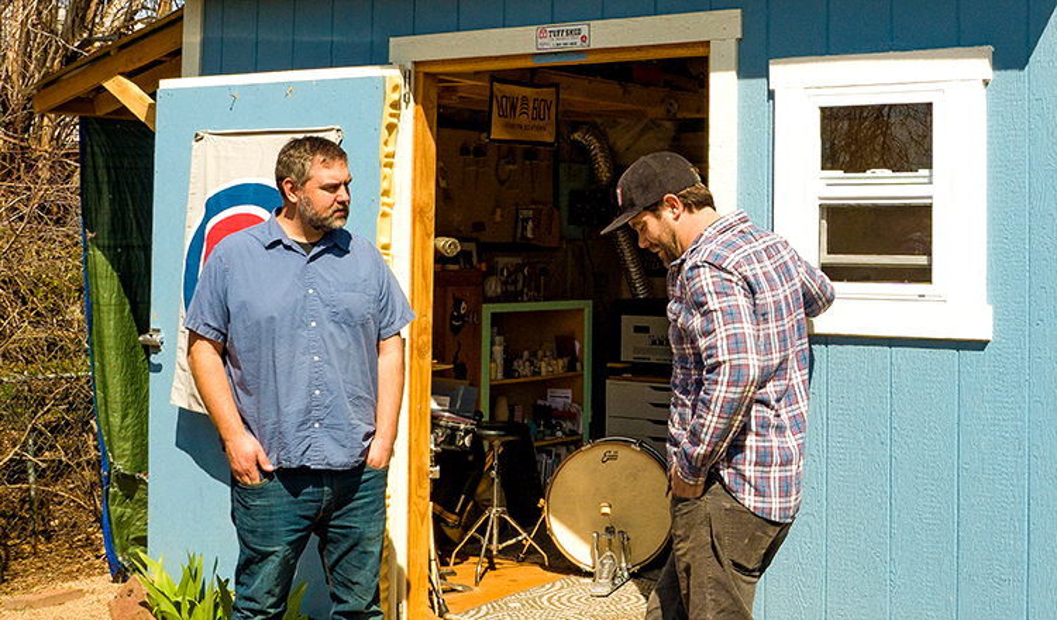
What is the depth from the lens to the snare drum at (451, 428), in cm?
595.3
